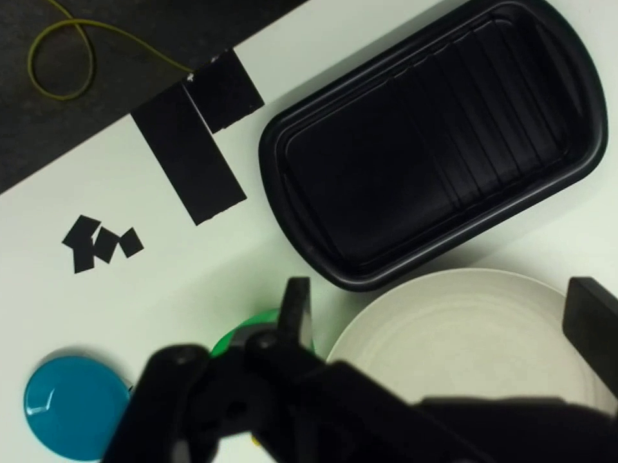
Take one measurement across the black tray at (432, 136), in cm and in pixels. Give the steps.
Real size ≈ 25.6 cm
Edges: (279, 223), (589, 55)
Apparent size = √((589 − 279)² + (223 − 55)²) = 353 px
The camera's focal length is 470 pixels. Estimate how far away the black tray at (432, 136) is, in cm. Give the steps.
Distance from the camera = focal length × real size ÷ apparent size = 470 × 25.6 ÷ 353 = 34.1 cm
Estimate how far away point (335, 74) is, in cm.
37.4
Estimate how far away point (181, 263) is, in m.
0.397
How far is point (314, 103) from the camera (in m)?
0.349
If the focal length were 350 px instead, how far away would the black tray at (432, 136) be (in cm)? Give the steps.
Distance from the camera = focal length × real size ÷ apparent size = 350 × 25.6 ÷ 353 = 25.4 cm
